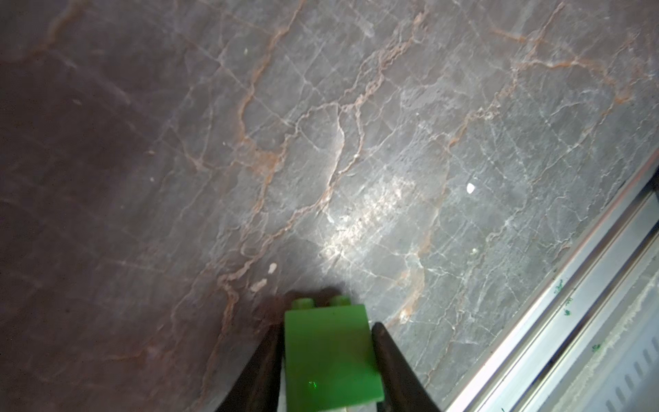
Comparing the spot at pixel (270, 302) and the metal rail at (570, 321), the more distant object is the metal rail at (570, 321).
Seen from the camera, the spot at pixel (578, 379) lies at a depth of one hundred forty-nine millimetres.
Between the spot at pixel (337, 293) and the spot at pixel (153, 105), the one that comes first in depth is the spot at pixel (153, 105).
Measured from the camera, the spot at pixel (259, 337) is ninety-six millimetres away.
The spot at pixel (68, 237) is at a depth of seventy-seven millimetres.
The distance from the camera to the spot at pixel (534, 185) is one hundred twenty-seven millimetres.
